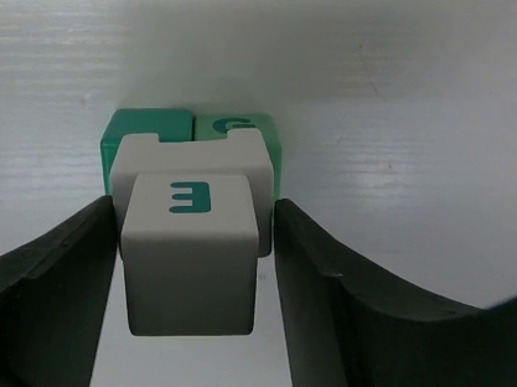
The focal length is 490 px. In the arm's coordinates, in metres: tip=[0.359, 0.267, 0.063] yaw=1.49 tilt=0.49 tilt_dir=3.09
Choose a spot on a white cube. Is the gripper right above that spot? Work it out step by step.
White cube: at (190, 241)
Spot straight below the gripper: (194, 210)
Offset right in the picture ≈ 0.002 m
Offset up in the picture ≈ 0.016 m, after correcting for the viewing angle (in raw pixels, the point is below the landing spot)
Picture right, in the arm's axes = (cos(yaw), sin(yaw)) = (cos(1.49), sin(1.49)) = (0.081, 0.997)
Picture up, in the arm's axes = (-sin(yaw), cos(yaw)) = (-0.997, 0.081)
Move = offset right × picture right + offset up × picture up = 0.002 × (0.081, 0.997) + 0.016 × (-0.997, 0.081) = (-0.016, 0.003) m
Target = tip + move = (0.359, 0.267) + (-0.016, 0.003) = (0.343, 0.270) m
Length of the move = √((-0.016)² + 0.003²) = 0.016 m
Lined up (within 0.02 m)? 0.016 < 0.02, so yes
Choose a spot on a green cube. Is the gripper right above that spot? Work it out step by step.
Green cube: at (215, 125)
Spot straight below the gripper: (194, 210)
Offset right in the picture ≈ 0.006 m
Offset up in the picture ≈ 0.015 m
Picture right, in the arm's axes = (cos(yaw), sin(yaw)) = (cos(1.49), sin(1.49)) = (0.081, 0.997)
Picture up, in the arm's axes = (-sin(yaw), cos(yaw)) = (-0.997, 0.081)
Move = offset right × picture right + offset up × picture up = 0.006 × (0.081, 0.997) + 0.015 × (-0.997, 0.081) = (-0.014, 0.007) m
Target = tip + move = (0.359, 0.267) + (-0.014, 0.007) = (0.345, 0.274) m
Length of the move = √((-0.014)² + 0.007²) = 0.016 m
Lined up (within 0.02 m)? 0.016 < 0.02, so yes
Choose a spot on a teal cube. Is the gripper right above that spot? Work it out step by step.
Teal cube: at (172, 125)
Spot straight below the gripper: (194, 210)
Offset right in the picture ≈ -0.009 m
Offset up in the picture ≈ 0.017 m
Picture right, in the arm's axes = (cos(yaw), sin(yaw)) = (cos(1.49), sin(1.49)) = (0.081, 0.997)
Picture up, in the arm's axes = (-sin(yaw), cos(yaw)) = (-0.997, 0.081)
Move = offset right × picture right + offset up × picture up = -0.009 × (0.081, 0.997) + 0.017 × (-0.997, 0.081) = (-0.018, -0.008) m
Target = tip + move = (0.359, 0.267) + (-0.018, -0.008) = (0.341, 0.259) m
Length of the move = √((-0.018)² + (-0.008)²) = 0.01970 m
Lined up (within 0.02 m)? 0.01970 < 0.02, so yes
